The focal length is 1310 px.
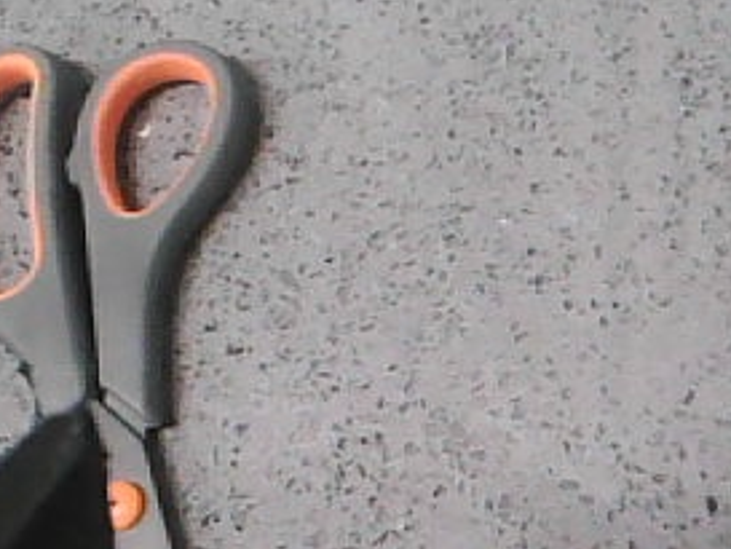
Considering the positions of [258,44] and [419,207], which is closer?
[419,207]

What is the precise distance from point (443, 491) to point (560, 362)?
0.04 m

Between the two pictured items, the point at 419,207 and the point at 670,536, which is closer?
the point at 670,536

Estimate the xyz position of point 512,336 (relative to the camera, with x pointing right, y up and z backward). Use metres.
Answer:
(0.031, -0.013, -0.273)

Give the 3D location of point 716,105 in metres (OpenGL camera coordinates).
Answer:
(0.078, 0.037, -0.284)

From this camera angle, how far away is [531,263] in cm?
27.9

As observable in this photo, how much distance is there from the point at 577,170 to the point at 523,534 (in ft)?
0.26

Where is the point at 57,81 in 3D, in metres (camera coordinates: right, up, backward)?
(-0.074, 0.047, -0.319)

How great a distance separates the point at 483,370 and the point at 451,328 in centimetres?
1.2

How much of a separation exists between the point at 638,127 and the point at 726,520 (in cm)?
8.8

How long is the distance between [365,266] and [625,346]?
0.06 metres

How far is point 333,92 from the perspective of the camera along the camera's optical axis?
0.31m

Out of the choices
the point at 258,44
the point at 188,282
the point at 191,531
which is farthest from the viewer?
the point at 258,44

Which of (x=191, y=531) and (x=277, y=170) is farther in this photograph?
(x=277, y=170)

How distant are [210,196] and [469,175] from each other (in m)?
0.06

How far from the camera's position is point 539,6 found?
30.8cm

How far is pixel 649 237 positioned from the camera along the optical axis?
0.27 metres

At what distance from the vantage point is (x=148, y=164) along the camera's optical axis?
316mm

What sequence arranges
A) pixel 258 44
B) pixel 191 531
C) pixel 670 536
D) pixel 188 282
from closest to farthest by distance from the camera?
pixel 670 536 < pixel 191 531 < pixel 188 282 < pixel 258 44

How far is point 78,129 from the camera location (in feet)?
1.02

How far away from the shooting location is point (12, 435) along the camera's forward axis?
0.29m

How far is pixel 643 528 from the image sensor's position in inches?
9.81

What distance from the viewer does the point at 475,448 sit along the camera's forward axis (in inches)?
10.40
